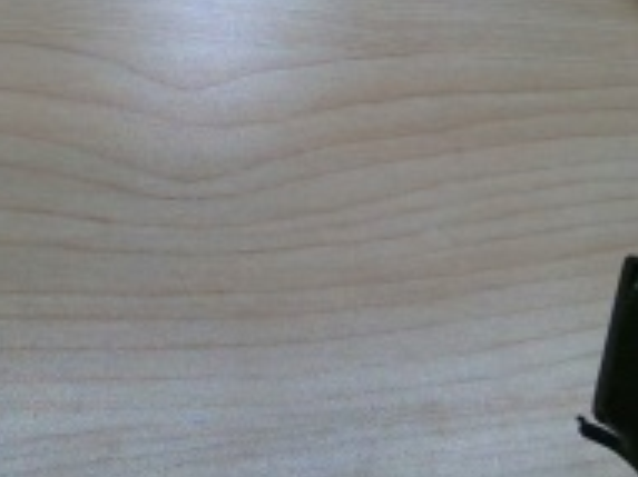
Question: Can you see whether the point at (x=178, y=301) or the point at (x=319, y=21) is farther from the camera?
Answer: The point at (x=319, y=21)

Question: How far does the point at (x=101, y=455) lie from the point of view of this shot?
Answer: 10.2 cm

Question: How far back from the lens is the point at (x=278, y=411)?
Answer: 11.5 cm

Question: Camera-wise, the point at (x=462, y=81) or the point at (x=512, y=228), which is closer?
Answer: The point at (x=512, y=228)

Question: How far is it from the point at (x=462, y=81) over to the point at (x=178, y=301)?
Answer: 9.4 cm

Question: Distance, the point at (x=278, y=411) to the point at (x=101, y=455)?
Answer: 2.9 cm

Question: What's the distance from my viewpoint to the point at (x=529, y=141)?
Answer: 17.5 cm

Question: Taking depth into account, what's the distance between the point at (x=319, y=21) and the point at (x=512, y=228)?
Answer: 6.7 cm

